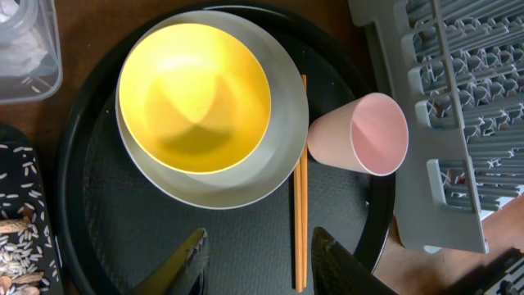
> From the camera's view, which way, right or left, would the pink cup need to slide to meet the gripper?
left
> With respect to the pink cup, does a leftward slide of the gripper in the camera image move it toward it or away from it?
away from it
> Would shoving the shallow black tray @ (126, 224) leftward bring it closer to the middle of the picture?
no
